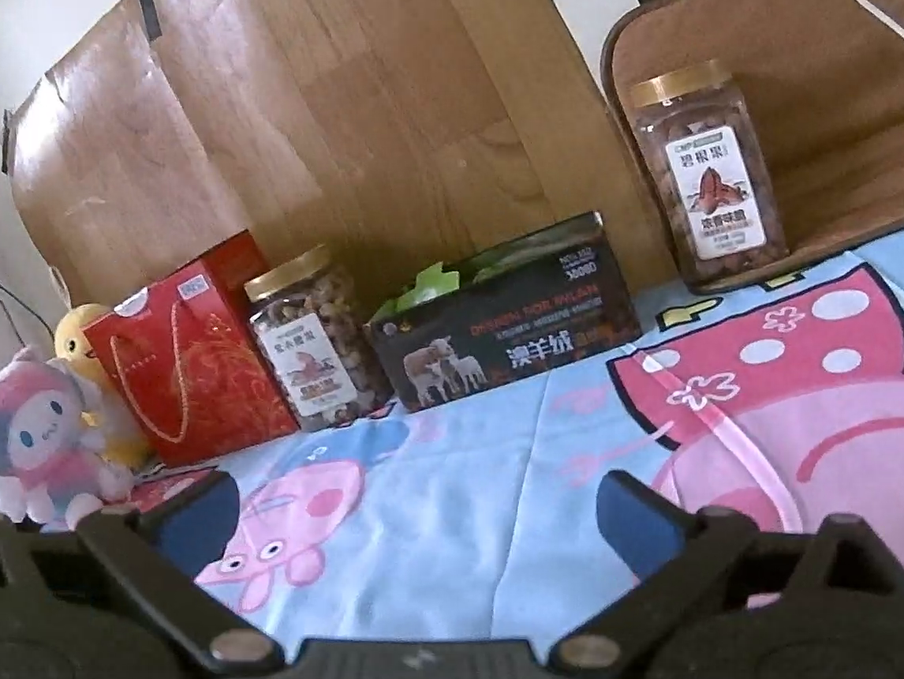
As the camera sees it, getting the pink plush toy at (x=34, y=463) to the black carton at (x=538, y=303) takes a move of 48.3 cm to the right, 15.5 cm up and 9.1 cm back.
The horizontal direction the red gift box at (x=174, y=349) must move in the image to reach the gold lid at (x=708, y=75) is right.
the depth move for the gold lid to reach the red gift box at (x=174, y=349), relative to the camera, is farther
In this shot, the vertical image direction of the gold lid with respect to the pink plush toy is up.
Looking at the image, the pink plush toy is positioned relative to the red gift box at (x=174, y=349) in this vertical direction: down.
